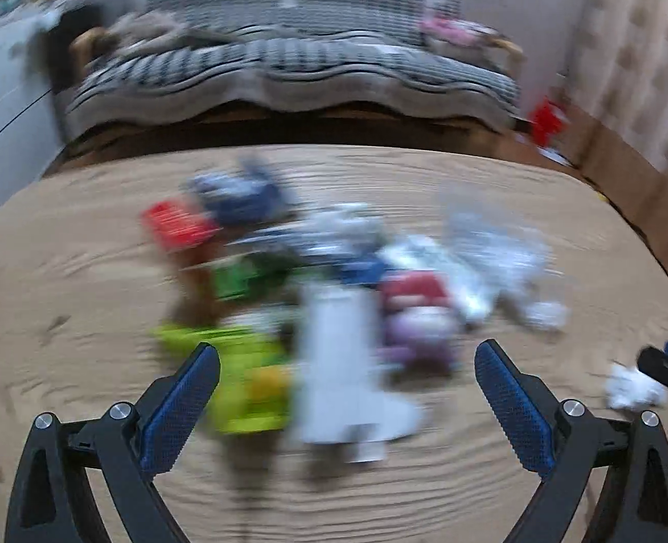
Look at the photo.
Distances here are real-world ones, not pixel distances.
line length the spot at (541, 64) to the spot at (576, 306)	224.8 cm
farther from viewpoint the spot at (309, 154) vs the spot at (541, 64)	the spot at (541, 64)
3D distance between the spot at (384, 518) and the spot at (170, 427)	16.0 cm
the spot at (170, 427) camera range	7.2 cm
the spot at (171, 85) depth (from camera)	72.9 cm
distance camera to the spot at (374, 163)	42.0 cm
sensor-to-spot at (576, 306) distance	28.1 cm
